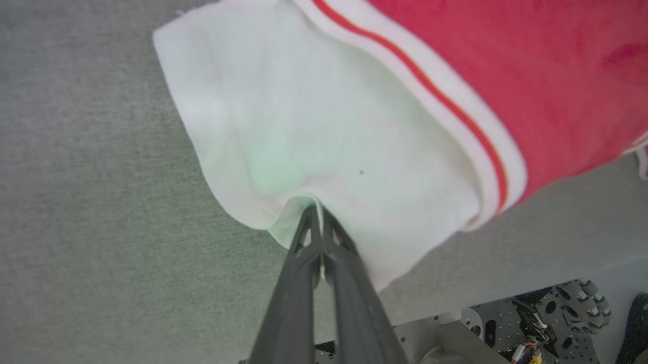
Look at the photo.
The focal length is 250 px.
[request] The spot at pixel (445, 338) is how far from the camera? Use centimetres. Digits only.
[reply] 40
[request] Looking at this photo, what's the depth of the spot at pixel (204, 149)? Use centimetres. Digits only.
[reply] 11
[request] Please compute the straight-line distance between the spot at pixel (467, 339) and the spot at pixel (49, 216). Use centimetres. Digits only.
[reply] 52
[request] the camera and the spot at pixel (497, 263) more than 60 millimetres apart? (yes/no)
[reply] Yes.
